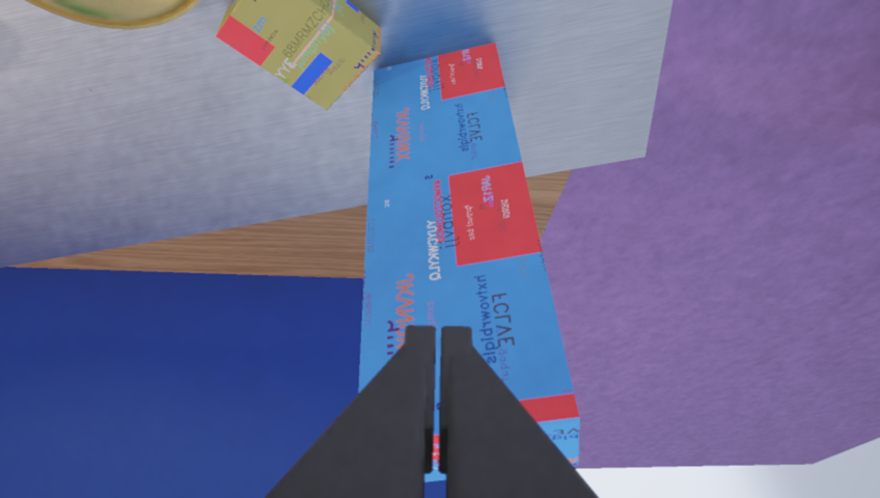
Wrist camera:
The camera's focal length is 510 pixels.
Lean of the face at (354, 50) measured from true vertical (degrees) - 90 deg
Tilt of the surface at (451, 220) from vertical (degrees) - 0 deg
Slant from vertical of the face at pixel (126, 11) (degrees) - 60 deg
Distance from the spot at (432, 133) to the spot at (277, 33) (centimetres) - 11 cm
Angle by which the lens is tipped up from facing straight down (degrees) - 52 deg
